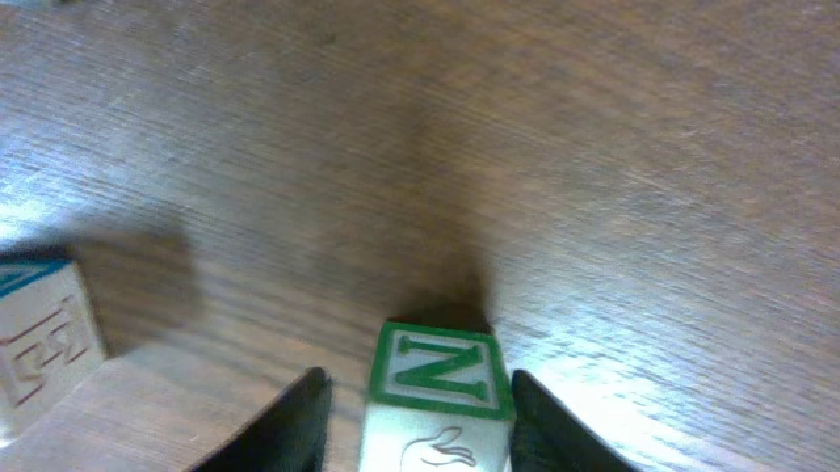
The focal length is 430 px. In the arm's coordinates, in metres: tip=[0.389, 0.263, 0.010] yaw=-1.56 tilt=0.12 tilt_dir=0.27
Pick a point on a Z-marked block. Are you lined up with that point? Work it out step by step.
Z-marked block: pixel (439, 412)
Where the gripper would land: (415, 390)
Error right in the picture ≈ 0.004 m
Error up in the picture ≈ 0.007 m (measured in the arm's xy plane; from this camera angle, the point appears below the landing spot)
Picture right, in the arm's axes = (cos(yaw), sin(yaw)) = (cos(-1.56), sin(-1.56)) = (0.011, -1.000)
Picture up, in the arm's axes = (-sin(yaw), cos(yaw)) = (1.000, 0.011)
Move = error right × picture right + error up × picture up = 0.004 × (0.011, -1.000) + 0.007 × (1.000, 0.011) = (0.007, -0.004) m
Goal = tip + move = (0.389, 0.263) + (0.007, -0.004) = (0.396, 0.259) m
Length of the move = √(0.007² + (-0.004)²) = 0.008 m
Lined up (within 0.02 m)? 0.008 < 0.02, so yes
